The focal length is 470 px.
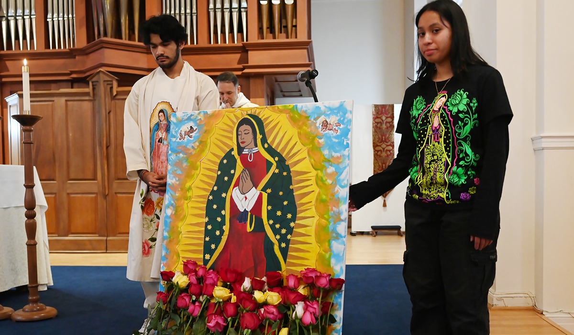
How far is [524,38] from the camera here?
3064mm

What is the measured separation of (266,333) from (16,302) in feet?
8.82

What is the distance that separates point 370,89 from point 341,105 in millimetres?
7678

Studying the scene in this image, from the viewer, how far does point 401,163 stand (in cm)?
185

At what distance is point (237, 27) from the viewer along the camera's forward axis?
604 centimetres

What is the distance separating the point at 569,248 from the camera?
2918 millimetres

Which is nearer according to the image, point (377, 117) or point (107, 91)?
point (107, 91)

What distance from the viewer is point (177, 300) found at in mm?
1708

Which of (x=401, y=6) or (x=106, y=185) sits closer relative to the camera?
(x=106, y=185)

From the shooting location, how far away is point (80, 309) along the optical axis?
3.18m

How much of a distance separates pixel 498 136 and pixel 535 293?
78.5 inches

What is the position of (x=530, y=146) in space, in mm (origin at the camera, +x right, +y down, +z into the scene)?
(1592, -139, 3053)

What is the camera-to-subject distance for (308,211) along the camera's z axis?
167 cm

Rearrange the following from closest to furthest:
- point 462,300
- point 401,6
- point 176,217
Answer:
point 462,300
point 176,217
point 401,6

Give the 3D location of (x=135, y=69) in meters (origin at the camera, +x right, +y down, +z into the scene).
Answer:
(-1.92, -1.24, 5.91)

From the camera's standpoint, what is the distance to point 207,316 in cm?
164

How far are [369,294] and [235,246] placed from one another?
80.4 inches

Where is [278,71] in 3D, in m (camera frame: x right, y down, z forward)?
(-0.10, -1.19, 5.74)

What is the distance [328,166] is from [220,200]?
464 mm

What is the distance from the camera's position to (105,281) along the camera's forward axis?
4.05 metres

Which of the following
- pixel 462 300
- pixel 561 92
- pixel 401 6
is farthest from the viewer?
pixel 401 6

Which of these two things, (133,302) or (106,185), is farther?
(106,185)

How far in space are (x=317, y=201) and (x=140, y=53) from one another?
4.94 m
